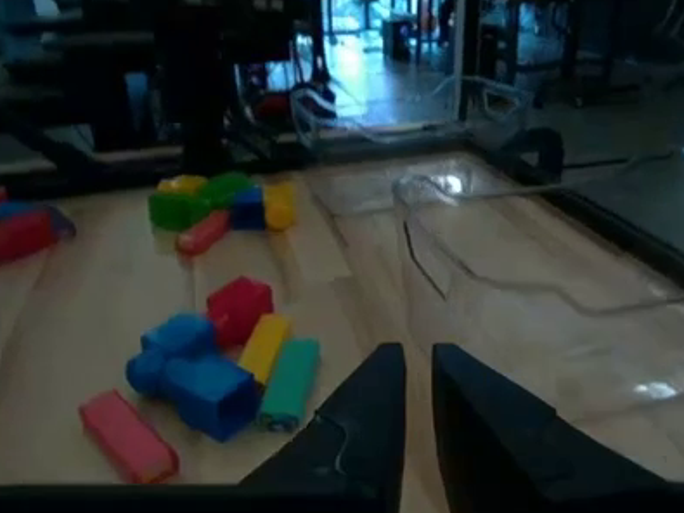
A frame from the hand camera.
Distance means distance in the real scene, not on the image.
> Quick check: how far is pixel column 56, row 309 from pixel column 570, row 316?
around 411 mm
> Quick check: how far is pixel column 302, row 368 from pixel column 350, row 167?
around 442 mm
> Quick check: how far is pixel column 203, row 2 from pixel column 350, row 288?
around 296 mm
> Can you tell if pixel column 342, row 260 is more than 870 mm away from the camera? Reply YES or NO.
NO
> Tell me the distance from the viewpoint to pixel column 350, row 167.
around 757 mm
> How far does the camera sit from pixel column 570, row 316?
around 419 mm
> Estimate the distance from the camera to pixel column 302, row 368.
around 360 mm
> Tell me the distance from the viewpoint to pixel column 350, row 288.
around 474 mm
